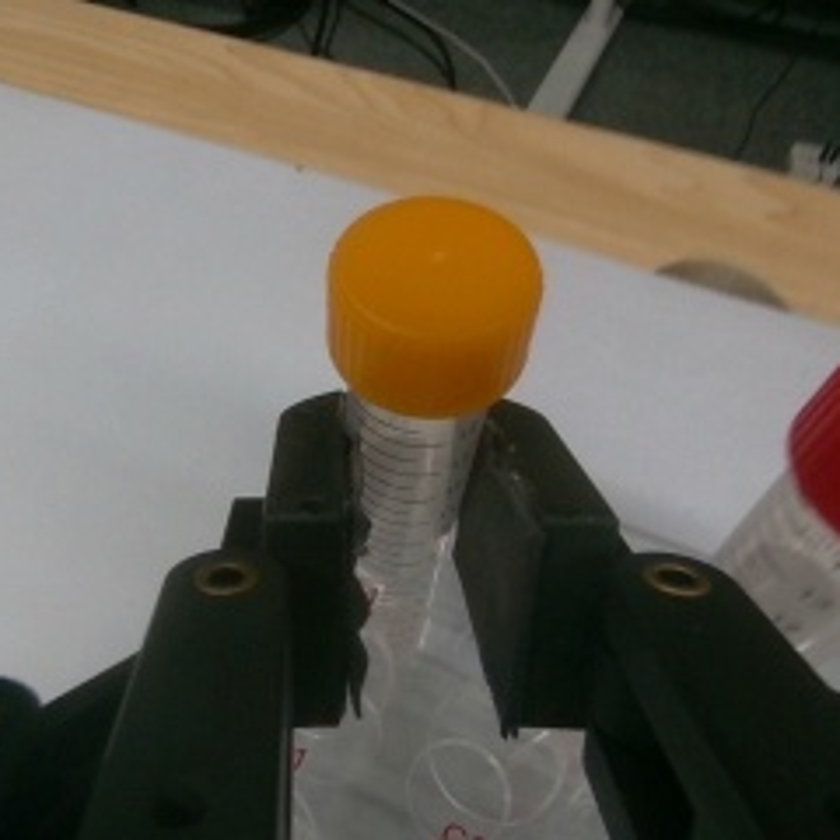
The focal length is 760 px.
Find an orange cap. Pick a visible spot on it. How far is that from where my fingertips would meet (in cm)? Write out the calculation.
Where the fingertips would meet: at (391, 463), depth ≈ 11.2 cm
Orange cap: at (432, 267), depth ≈ 6.0 cm
Ahead = object depth - fingertip depth = 6.0 - 11.2 = -5.2 cm
Right of the fingertips ≈ -0.1 cm
Down from the fingertips ≈ -1.8 cm
Total distance = √(ahead² + right² + down²) = √((-5.2)² + (-0.1)² + (-1.8)²) = 5.5 cm
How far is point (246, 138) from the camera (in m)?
0.317
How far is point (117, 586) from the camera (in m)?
0.186
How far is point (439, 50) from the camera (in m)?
1.439
